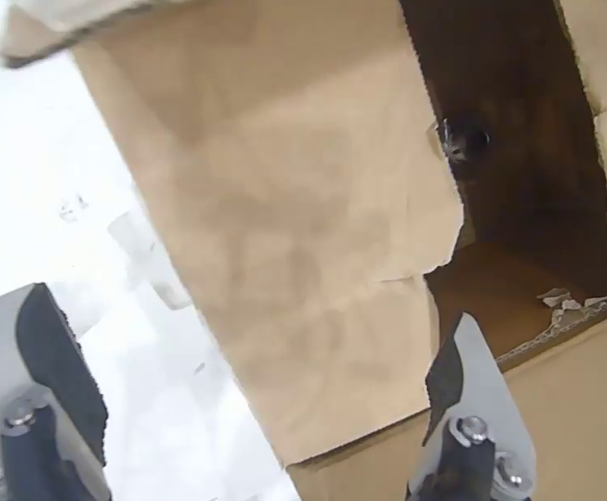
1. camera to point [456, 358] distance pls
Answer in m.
0.108 m
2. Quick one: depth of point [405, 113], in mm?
171 mm
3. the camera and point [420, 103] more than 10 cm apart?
Yes
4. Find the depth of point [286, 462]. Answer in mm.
184 mm
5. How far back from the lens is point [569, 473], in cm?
19.6 cm
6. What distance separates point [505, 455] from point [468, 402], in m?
0.013 m
